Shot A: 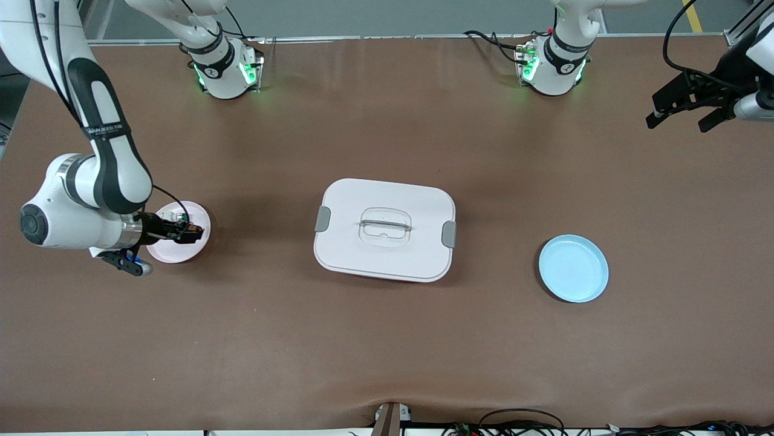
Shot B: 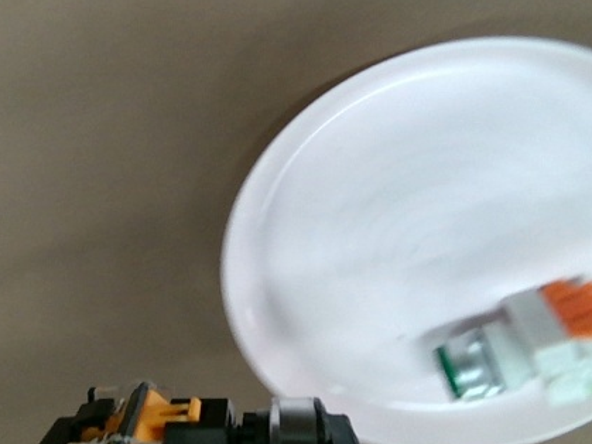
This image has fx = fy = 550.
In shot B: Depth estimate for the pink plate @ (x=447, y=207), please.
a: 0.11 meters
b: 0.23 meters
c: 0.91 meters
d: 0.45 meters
b: 0.23 meters
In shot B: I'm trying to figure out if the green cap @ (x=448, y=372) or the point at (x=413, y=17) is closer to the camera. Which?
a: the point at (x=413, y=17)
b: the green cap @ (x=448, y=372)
a: the point at (x=413, y=17)
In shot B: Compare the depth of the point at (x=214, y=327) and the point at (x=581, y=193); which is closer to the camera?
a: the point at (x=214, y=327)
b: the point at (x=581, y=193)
b: the point at (x=581, y=193)
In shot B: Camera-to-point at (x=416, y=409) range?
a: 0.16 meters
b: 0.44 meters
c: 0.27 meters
c: 0.27 meters
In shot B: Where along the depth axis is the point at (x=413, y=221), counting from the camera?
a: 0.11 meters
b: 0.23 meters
b: 0.23 meters
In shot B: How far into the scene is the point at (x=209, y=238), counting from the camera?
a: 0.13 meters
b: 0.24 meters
b: 0.24 meters
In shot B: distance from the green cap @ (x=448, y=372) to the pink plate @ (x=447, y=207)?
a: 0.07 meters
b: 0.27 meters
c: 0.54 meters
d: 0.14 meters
a: 0.07 meters
